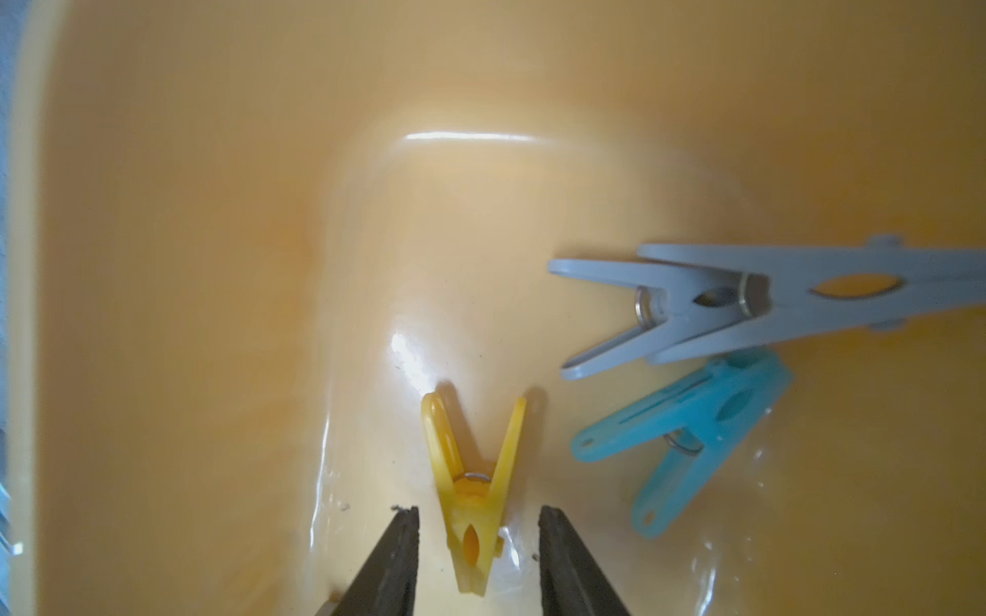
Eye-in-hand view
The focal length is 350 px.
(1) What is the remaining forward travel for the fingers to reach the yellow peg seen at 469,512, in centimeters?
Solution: 0.5 cm.
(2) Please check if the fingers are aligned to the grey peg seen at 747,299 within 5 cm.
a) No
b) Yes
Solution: a
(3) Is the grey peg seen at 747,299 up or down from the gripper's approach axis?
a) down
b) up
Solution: b
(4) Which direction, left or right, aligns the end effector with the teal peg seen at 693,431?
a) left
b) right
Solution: b
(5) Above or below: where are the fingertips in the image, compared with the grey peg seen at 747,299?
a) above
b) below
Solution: b
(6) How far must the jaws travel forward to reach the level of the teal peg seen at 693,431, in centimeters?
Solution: 0.7 cm.
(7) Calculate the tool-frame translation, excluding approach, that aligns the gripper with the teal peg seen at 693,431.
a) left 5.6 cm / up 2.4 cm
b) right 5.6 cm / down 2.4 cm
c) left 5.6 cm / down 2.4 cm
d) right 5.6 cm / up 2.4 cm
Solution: d
